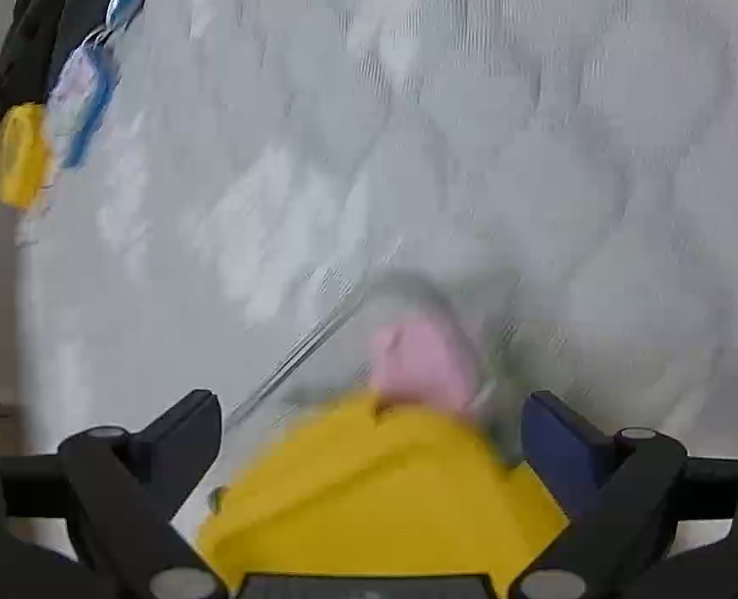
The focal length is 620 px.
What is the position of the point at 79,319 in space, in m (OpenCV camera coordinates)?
(-0.335, 0.027, 0.678)

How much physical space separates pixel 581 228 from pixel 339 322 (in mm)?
155

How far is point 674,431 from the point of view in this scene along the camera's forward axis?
21.4 cm

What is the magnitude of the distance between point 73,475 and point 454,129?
0.269 meters

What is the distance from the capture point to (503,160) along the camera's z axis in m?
0.287

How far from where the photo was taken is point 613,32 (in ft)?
0.808

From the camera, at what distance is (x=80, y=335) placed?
67.0 centimetres

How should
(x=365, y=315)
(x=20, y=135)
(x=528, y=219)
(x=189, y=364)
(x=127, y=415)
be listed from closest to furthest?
(x=528, y=219)
(x=365, y=315)
(x=189, y=364)
(x=127, y=415)
(x=20, y=135)

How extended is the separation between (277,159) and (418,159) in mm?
133

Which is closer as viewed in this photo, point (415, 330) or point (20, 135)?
point (415, 330)

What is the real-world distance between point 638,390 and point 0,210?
5.753ft

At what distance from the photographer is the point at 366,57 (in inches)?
14.46

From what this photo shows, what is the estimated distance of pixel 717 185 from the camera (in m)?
0.210

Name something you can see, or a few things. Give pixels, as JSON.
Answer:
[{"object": "blurred clear box", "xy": [300, 352]}]

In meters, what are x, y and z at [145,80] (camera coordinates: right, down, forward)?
(-0.245, -0.236, 0.630)

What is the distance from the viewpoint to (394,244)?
333mm

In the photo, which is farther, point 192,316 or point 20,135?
point 20,135

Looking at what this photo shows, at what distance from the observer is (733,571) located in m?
0.054
